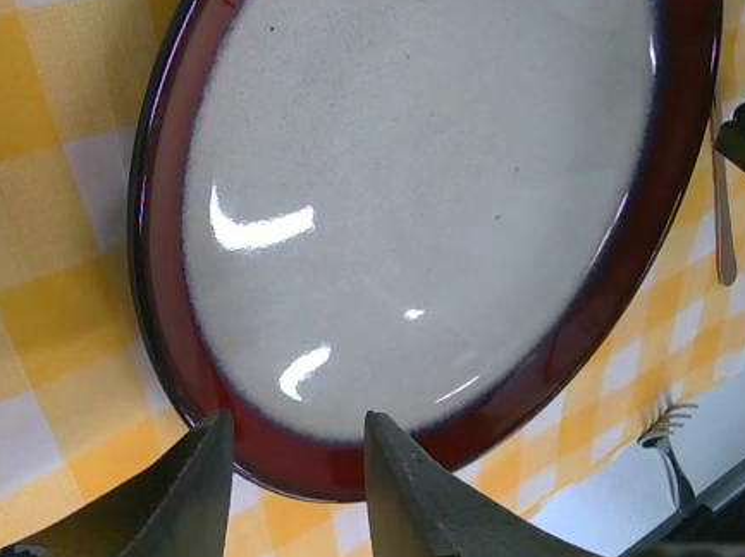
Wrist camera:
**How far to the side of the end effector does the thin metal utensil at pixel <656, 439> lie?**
0.198 m right

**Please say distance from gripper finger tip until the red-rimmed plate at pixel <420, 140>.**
~0.087 m

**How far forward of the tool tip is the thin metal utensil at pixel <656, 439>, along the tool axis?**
~0.116 m

